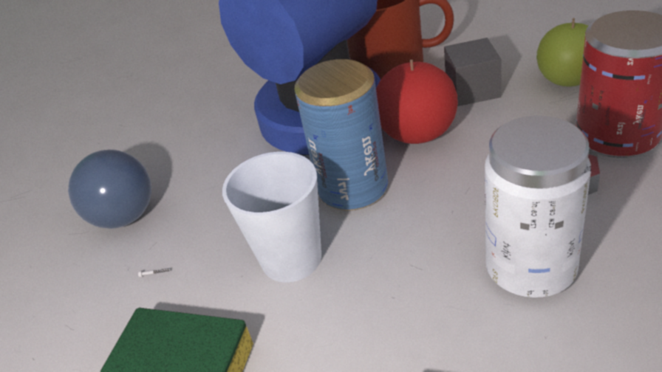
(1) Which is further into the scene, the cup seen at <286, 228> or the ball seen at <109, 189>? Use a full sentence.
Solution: Depth comparison of the cup seen at <286, 228> and the ball seen at <109, 189>: the farther is the ball.
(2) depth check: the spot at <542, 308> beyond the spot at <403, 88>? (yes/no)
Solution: no
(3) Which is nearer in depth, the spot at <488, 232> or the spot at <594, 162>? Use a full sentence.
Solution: Of the spot at <488, 232> and the spot at <594, 162>, the lower depth value goes to the spot at <488, 232>.
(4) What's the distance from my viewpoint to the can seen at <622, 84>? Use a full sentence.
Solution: Looking through the camera, the can seen at <622, 84> is about 543 millimetres away.
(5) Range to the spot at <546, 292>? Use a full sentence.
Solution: Seen from the camera, the spot at <546, 292> lies at a depth of 485 millimetres.
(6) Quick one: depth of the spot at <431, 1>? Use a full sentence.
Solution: The z-distance from the camera to the spot at <431, 1> is 717 millimetres.
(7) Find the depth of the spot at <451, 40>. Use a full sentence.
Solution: The distance from the camera to the spot at <451, 40> is 795 millimetres.
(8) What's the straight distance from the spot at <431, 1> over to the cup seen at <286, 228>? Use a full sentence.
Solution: The estimated distance from the cup seen at <286, 228> to the spot at <431, 1> is 351 millimetres.
